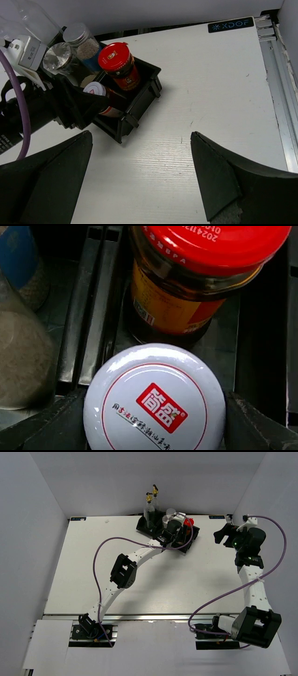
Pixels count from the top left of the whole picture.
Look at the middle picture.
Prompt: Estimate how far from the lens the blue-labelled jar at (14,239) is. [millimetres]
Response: 173 millimetres

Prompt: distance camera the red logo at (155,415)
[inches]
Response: 4.9 inches

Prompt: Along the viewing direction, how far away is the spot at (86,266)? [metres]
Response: 0.177 metres

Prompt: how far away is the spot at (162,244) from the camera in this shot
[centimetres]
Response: 12.0 centimetres

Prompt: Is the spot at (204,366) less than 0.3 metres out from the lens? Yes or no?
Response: Yes

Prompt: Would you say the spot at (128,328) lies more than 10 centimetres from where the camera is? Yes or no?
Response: Yes

